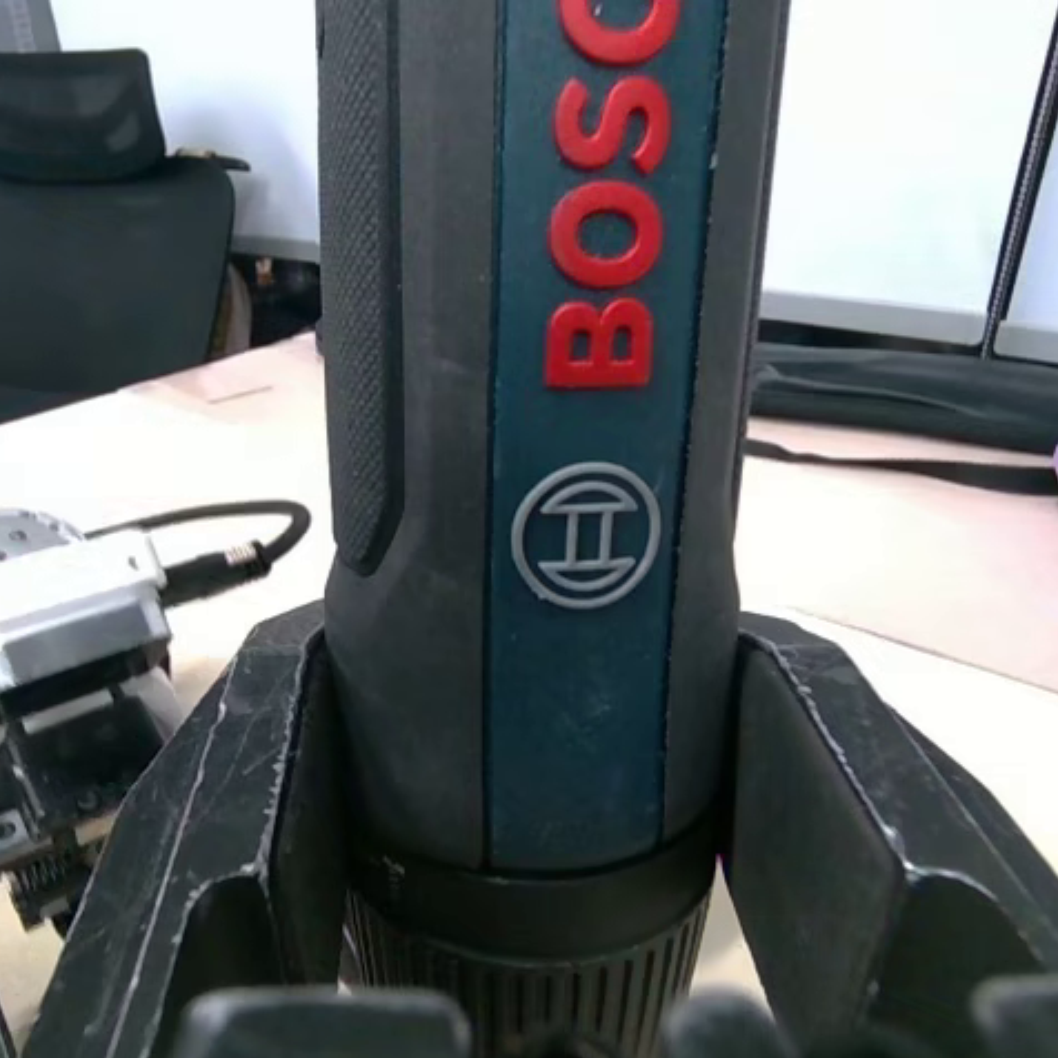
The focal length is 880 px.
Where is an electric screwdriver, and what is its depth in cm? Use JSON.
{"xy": [543, 172], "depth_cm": 6.0}
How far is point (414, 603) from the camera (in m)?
0.068
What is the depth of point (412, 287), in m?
0.063
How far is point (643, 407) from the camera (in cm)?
6.4
